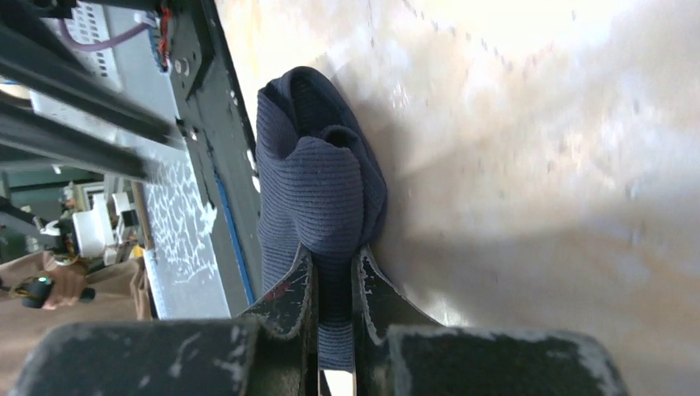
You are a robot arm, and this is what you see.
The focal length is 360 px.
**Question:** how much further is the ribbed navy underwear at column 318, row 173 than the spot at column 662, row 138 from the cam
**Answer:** approximately 45 millimeters

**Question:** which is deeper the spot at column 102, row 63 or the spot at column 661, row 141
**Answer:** the spot at column 102, row 63

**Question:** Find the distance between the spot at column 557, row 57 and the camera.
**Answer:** approximately 87 millimeters

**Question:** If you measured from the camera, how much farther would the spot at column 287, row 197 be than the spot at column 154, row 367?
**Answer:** approximately 96 millimeters

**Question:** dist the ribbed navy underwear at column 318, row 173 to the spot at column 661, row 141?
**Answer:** approximately 89 millimeters

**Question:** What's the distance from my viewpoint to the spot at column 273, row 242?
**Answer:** approximately 153 millimeters

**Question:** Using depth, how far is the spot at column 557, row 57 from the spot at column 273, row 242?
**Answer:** approximately 120 millimeters

